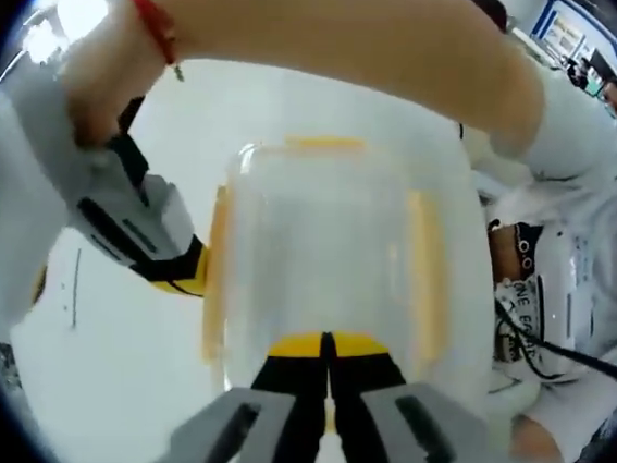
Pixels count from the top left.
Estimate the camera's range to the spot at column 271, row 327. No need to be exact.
0.20 meters
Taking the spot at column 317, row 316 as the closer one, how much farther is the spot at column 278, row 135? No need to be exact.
0.06 meters
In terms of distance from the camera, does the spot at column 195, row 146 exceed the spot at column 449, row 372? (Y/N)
Y
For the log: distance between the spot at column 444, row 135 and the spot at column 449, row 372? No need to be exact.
0.31 meters
